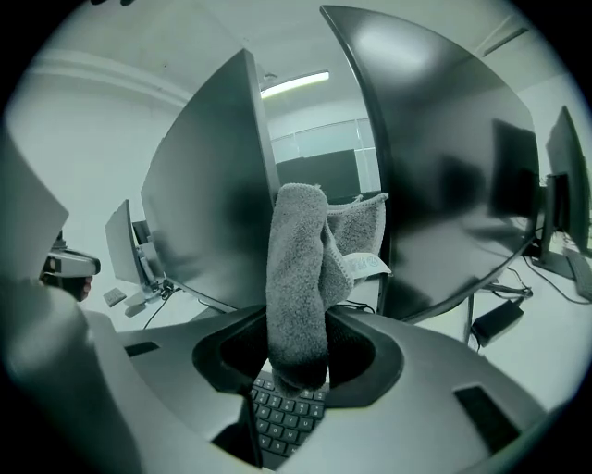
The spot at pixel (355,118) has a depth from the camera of 2011 millimeters.
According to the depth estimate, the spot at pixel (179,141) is 131 millimeters from the camera.
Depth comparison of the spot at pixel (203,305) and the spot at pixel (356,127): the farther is the spot at pixel (356,127).
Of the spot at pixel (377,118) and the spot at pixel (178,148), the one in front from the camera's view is the spot at pixel (377,118).
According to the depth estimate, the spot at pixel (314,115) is 2162 millimeters from the camera.
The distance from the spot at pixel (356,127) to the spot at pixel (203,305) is 3108 millimeters.
